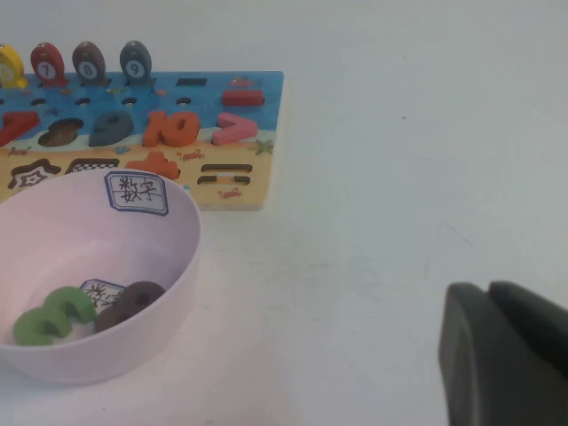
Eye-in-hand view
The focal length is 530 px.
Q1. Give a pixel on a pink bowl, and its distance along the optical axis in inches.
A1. column 53, row 231, 12 inches

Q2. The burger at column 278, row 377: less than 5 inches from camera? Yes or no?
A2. not in view

